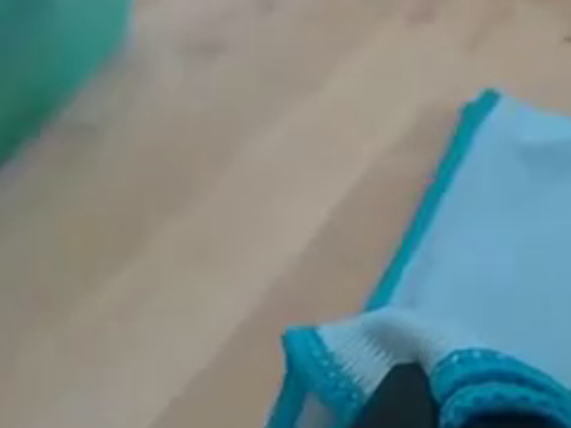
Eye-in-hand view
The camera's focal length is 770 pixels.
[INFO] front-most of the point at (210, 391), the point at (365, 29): The point at (210, 391).
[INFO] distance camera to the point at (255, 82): 0.349 m.
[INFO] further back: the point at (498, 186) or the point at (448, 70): The point at (448, 70).
